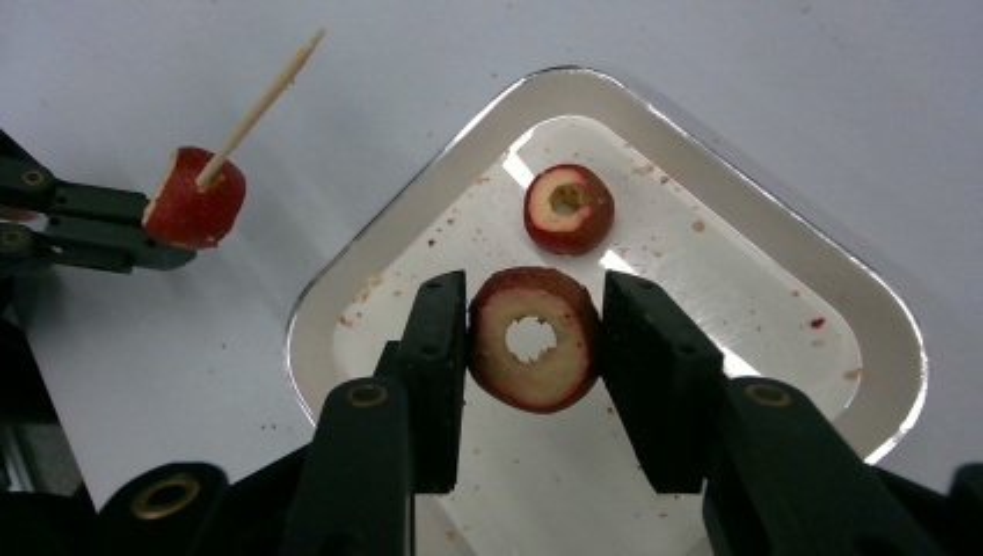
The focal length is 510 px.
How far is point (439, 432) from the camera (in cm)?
7.2
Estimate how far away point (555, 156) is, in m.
0.181
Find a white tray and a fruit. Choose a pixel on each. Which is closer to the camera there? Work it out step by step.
White tray: pixel (810, 325), depth ≈ 14.5 cm
Fruit: pixel (541, 385), depth ≈ 8.4 cm
Comparison: 8.4 < 14.5
Answer: fruit
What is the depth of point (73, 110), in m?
0.274
